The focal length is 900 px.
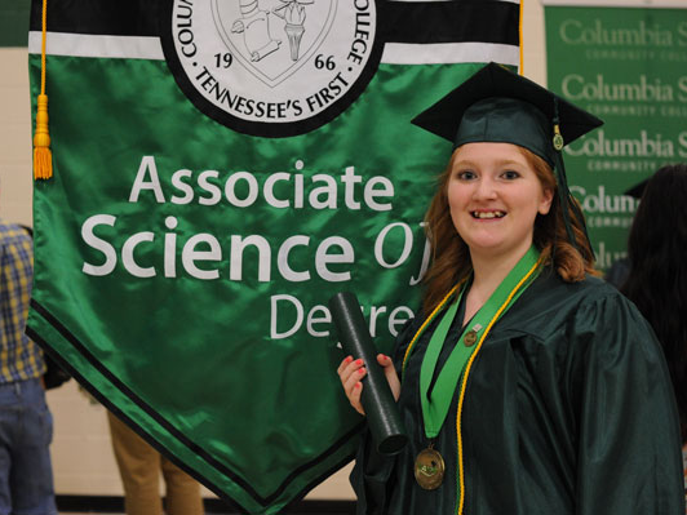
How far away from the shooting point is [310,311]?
181 cm

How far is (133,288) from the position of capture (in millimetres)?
1773

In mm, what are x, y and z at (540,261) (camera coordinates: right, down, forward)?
(342, 7, 1561)

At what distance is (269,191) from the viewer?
5.94 ft

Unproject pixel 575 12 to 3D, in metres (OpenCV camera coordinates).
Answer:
(1.12, -1.18, 4.34)

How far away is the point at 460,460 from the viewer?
4.76 ft

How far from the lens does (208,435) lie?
1765 millimetres

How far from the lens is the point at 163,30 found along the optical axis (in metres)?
1.78

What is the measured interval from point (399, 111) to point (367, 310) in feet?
1.36

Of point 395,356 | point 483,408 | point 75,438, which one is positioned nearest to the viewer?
point 483,408

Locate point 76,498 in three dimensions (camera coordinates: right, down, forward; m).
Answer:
(-1.33, 1.20, 4.46)

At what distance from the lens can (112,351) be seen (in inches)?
69.1

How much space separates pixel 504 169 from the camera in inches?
61.0

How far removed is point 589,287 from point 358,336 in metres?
0.41

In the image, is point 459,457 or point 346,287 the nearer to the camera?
point 459,457

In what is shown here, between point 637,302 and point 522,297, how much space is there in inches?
22.9

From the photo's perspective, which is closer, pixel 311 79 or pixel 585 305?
pixel 585 305

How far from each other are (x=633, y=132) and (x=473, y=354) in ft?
10.5

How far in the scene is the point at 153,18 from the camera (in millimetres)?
1778

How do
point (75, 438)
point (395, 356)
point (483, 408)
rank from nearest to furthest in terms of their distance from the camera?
point (483, 408)
point (395, 356)
point (75, 438)

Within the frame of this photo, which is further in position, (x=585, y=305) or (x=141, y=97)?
(x=141, y=97)

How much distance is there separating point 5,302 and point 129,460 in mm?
706

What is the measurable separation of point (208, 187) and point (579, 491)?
0.91 metres
